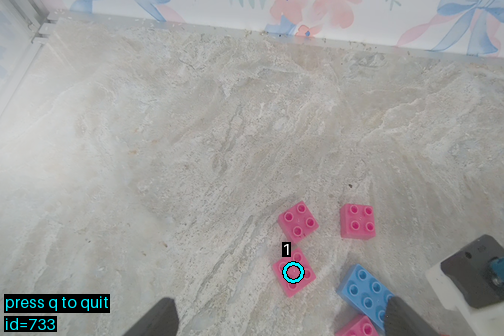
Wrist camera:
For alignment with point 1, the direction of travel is right.
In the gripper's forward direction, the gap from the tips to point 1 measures 107 mm.
